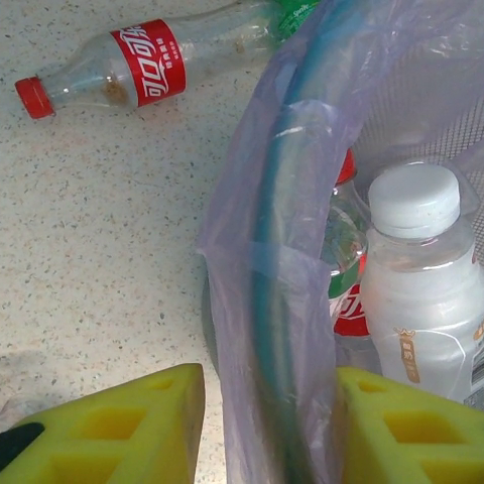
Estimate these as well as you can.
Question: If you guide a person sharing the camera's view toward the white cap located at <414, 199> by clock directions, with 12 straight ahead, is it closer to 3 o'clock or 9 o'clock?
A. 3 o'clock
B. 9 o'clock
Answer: A.

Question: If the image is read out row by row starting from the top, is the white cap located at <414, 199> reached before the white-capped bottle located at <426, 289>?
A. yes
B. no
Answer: A.

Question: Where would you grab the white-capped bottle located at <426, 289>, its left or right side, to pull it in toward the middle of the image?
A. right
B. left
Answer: B.

